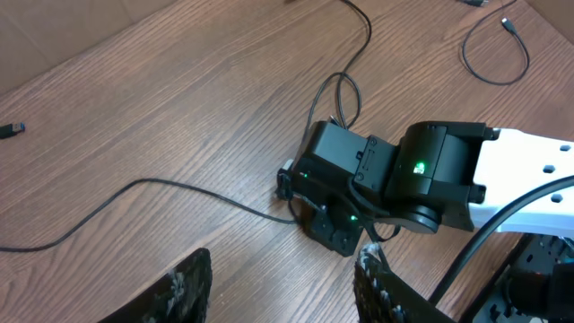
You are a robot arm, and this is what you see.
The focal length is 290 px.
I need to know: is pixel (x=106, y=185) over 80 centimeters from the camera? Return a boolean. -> false
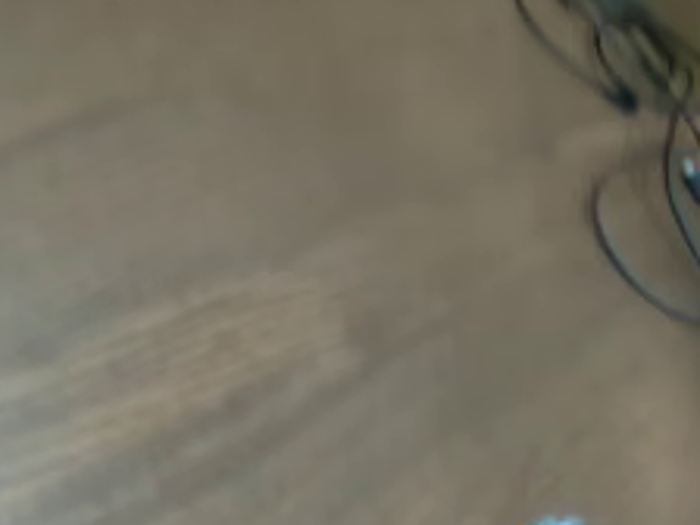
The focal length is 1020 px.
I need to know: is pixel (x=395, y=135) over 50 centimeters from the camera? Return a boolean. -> true
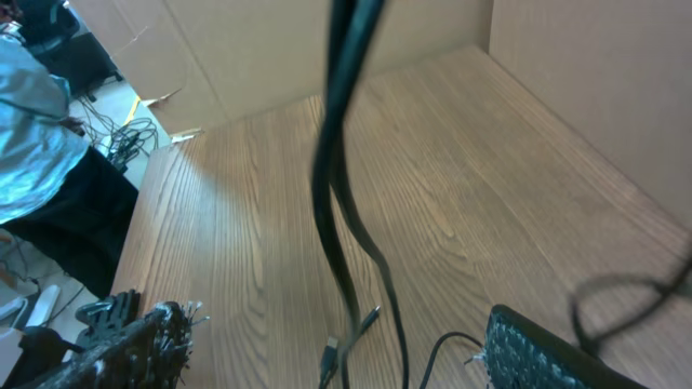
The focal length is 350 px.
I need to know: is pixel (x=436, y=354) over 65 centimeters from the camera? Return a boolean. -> false
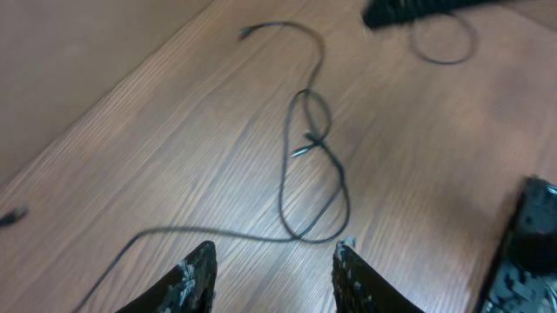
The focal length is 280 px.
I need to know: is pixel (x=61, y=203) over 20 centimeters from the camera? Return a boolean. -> true
